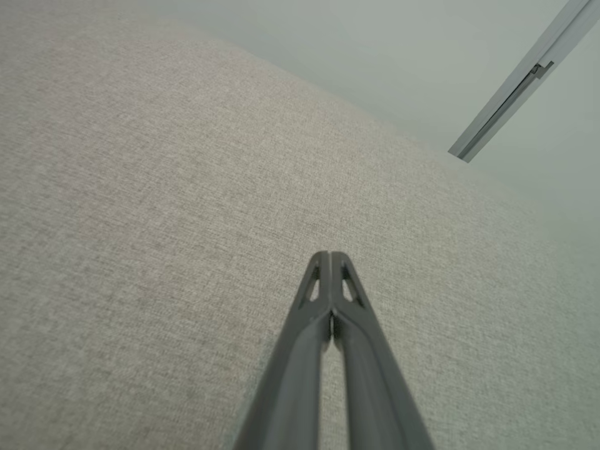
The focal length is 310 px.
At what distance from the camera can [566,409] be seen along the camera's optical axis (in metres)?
0.161

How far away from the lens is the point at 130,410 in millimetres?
112

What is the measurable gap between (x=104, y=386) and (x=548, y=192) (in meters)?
0.900

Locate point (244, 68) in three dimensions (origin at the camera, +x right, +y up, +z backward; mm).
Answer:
(-56, 159, -323)

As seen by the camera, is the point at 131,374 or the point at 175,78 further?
the point at 175,78

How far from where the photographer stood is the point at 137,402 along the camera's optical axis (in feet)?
0.373

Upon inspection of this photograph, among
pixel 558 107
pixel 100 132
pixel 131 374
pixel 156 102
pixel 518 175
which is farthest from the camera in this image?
pixel 518 175

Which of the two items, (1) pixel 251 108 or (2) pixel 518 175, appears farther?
(2) pixel 518 175

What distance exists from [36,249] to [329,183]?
164mm

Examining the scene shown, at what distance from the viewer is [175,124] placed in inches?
8.50

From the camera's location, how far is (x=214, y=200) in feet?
0.592

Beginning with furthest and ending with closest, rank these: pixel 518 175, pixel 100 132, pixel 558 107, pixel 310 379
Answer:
pixel 518 175 > pixel 558 107 > pixel 100 132 > pixel 310 379

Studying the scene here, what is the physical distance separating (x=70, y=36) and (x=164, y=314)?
0.254 metres

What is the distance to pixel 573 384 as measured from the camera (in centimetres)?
17.5

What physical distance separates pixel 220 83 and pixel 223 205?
150 millimetres

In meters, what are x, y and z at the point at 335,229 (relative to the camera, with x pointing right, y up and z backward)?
(0.023, -0.002, -0.196)

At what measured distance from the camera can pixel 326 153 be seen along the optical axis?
0.254m

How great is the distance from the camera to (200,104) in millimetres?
242

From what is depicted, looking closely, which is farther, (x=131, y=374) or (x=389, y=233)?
(x=389, y=233)

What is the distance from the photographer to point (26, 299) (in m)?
0.124

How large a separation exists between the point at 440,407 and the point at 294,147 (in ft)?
0.649

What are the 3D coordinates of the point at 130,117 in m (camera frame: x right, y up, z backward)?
(-0.106, 0.068, -0.207)

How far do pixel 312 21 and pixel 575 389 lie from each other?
2.112 feet
